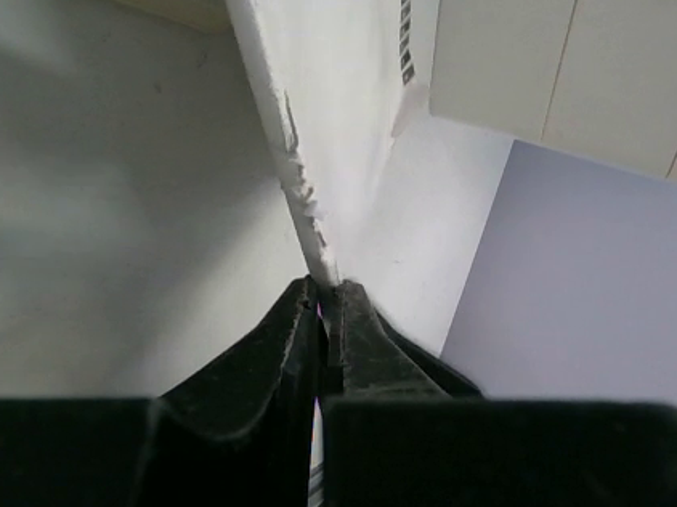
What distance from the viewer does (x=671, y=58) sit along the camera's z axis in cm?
32.3

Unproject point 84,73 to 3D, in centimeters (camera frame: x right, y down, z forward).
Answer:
(-6.1, -4.4, 15.0)

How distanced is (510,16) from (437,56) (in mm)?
54

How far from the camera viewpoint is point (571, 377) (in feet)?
2.711

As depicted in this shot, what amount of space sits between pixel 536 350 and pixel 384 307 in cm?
44.0

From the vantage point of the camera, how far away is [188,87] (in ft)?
0.614

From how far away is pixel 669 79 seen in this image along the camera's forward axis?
330 mm

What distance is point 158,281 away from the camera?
0.683 feet

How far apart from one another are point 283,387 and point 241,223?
6.49 inches

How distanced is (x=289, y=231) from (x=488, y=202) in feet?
1.684

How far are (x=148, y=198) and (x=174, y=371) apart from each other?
3.02 inches

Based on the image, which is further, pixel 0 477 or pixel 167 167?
pixel 167 167

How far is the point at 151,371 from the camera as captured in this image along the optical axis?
0.730 feet

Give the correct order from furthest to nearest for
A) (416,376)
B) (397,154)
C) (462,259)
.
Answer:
(462,259), (397,154), (416,376)

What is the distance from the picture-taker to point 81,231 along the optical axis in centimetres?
16.9

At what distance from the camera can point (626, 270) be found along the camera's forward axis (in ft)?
2.650

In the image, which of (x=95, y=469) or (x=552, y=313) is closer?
(x=95, y=469)

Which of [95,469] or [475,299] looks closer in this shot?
[95,469]

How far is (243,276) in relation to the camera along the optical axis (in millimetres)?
260

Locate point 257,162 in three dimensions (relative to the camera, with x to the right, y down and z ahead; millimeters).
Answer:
(-31, -35, 240)

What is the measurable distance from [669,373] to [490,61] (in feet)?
1.936

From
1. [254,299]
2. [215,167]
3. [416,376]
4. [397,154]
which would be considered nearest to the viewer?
[416,376]

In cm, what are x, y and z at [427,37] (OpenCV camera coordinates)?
(5.3, -12.8, 36.6)
